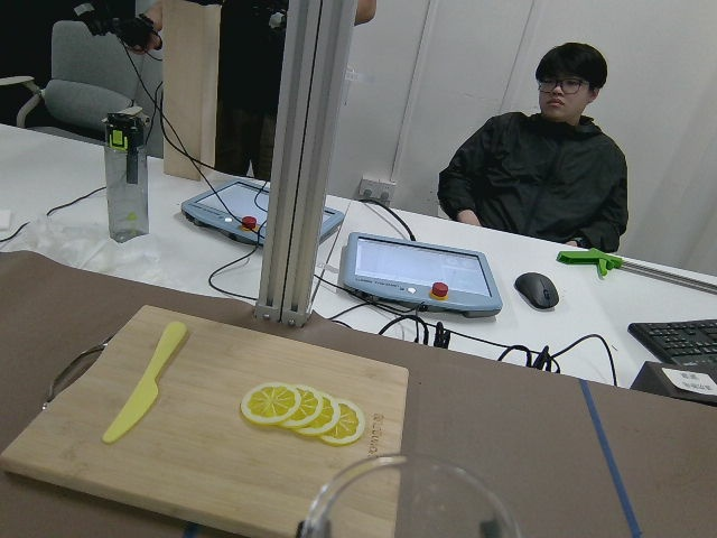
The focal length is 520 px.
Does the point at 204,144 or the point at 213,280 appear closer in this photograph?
the point at 213,280

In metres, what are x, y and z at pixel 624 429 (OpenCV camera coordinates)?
(0.314, 0.193, 0.613)

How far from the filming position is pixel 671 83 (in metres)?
2.270

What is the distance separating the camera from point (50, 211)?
3.374 ft

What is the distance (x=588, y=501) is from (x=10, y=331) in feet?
2.093

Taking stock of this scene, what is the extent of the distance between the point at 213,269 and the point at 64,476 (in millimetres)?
556

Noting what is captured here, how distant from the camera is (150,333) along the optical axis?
587 mm

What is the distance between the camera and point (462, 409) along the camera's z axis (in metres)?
0.594

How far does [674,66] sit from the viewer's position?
2.237 m

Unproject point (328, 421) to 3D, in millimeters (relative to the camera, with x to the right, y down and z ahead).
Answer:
(-31, 152, 510)

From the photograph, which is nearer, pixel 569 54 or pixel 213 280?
pixel 213 280

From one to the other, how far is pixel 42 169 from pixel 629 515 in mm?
1285

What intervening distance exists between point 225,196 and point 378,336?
0.633 m

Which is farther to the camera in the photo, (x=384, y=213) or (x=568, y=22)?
(x=568, y=22)

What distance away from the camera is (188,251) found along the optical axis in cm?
99.3

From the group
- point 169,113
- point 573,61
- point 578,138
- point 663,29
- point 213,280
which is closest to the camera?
point 213,280

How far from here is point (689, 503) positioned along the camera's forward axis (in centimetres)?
53.4

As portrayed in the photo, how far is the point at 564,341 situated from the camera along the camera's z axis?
3.119ft

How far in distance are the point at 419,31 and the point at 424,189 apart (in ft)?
2.430

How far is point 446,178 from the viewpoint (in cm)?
177.7

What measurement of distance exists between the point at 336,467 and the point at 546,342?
586mm

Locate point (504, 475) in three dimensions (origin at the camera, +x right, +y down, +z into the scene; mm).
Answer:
(146, 211, 524)

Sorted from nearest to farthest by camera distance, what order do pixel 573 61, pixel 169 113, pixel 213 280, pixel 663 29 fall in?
pixel 213 280 → pixel 169 113 → pixel 573 61 → pixel 663 29
